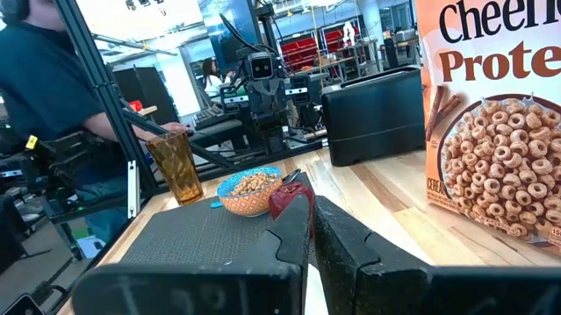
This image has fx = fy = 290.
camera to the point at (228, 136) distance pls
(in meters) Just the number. 1.23
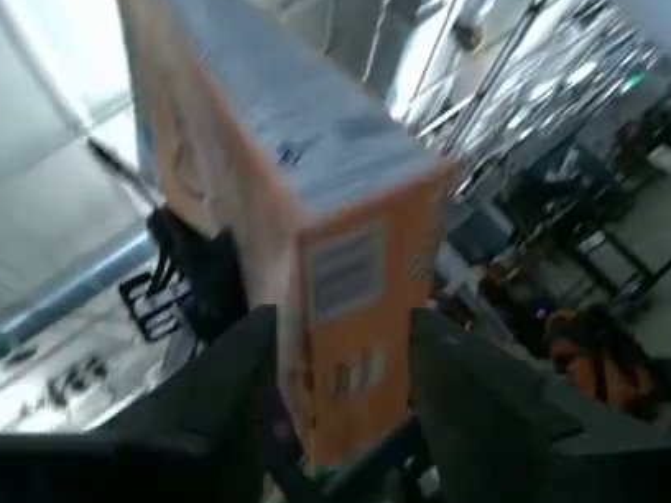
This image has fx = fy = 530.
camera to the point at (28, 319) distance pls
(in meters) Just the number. 3.35
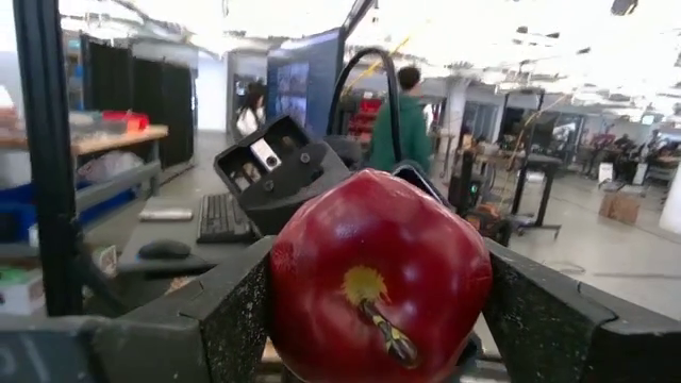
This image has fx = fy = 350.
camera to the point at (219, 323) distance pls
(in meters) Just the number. 0.07
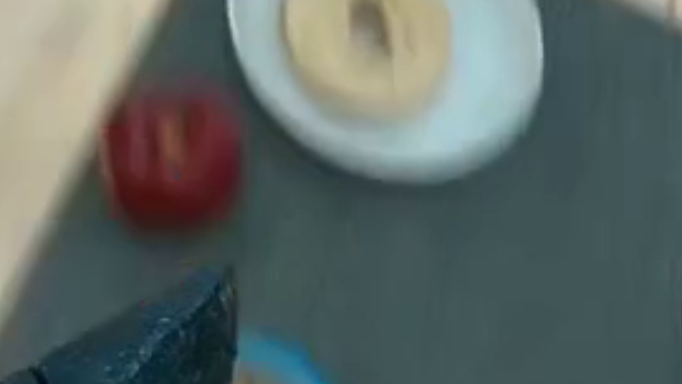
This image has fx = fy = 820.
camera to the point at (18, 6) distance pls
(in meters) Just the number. 0.43
